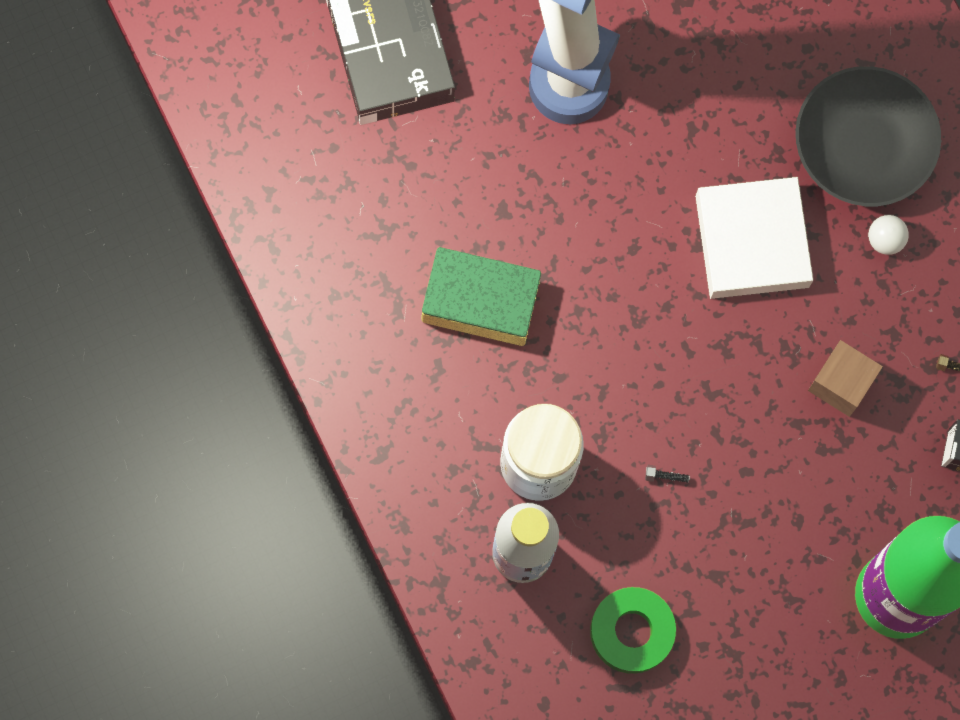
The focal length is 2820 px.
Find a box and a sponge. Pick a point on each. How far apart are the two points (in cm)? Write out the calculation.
Box: at (754, 237), depth: about 247.1 cm
Sponge: at (480, 296), depth: about 244.0 cm
Difference across the image: about 24.6 cm
Depth difference = 247.1 - 244.0 = 3.1 cm
Distance = sqrt(difference across the image^2 + depth difference^2) = sqrt(24.6^2 + 3.1^2) = 24.8 cm
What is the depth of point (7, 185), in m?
3.185
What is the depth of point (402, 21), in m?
2.490
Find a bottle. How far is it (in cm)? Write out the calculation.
Position in the image: (525, 542)
Opposite edges: (496, 533), (554, 552)
Apparent size = sqrt((554 - 496)^2 + (552 - 533)^2) = 61 px
Physical size: about 5.0 cm
Distance from the camera = focal length * physical size / apparent size = 2820 * 5.0 / 61 = 231.1 cm
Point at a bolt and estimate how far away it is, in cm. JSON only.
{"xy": [664, 475], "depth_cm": 244.2}
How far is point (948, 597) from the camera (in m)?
2.229
